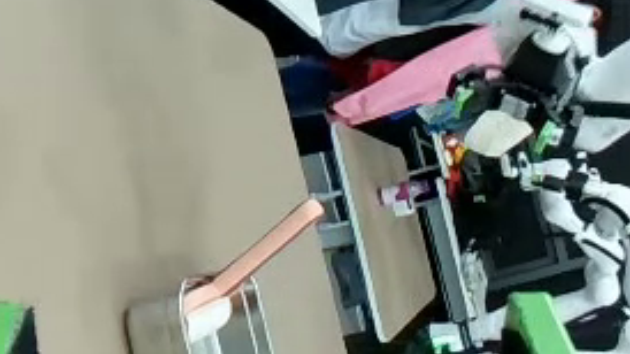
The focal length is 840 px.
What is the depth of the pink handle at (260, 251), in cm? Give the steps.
Real span ≈ 13.5 cm
Opposite edges: (185, 312), (320, 205)
Span in the image = √((320 − 185)² + (312 − 205)²) = 172 px
Depth = focal length × real span / span in the image = 840 × 13.5 / 172 = 65.9 cm
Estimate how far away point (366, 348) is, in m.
2.020
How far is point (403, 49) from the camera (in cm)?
226.5
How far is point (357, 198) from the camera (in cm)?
219.9
